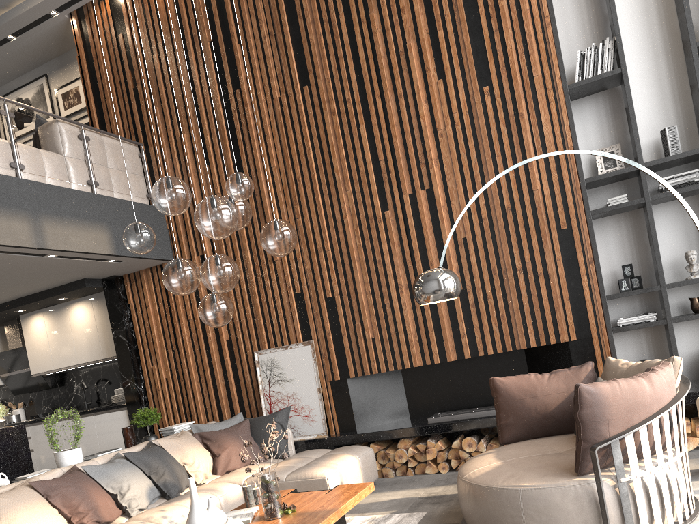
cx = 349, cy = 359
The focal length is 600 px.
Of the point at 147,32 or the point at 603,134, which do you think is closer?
the point at 603,134

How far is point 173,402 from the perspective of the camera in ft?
22.7

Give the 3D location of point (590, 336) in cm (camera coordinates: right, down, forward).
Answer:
(206, -19, 510)

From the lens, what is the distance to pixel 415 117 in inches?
217

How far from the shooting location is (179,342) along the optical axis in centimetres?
679

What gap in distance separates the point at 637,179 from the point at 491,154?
1305 millimetres

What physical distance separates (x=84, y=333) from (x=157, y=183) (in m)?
4.79

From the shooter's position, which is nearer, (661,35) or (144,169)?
(661,35)

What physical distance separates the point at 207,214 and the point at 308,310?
300cm

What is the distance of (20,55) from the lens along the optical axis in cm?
761

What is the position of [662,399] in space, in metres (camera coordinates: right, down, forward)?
(1.71, 0.22, 3.27)

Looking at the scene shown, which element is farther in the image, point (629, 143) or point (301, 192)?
point (301, 192)

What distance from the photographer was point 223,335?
655 cm

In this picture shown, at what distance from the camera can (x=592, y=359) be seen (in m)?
5.14

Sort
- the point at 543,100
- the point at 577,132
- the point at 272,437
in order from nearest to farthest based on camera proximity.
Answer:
1. the point at 272,437
2. the point at 543,100
3. the point at 577,132

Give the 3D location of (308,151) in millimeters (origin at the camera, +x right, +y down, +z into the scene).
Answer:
(-411, -2064, 5943)

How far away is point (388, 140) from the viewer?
5.62 metres

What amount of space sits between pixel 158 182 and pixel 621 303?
13.6 ft

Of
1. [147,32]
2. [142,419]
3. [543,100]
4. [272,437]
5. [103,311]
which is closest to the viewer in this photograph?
[272,437]

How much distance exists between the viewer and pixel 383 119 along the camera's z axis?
18.4ft

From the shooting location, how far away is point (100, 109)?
22.9ft

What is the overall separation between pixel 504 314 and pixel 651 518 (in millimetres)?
2497

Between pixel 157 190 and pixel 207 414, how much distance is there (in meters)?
3.86
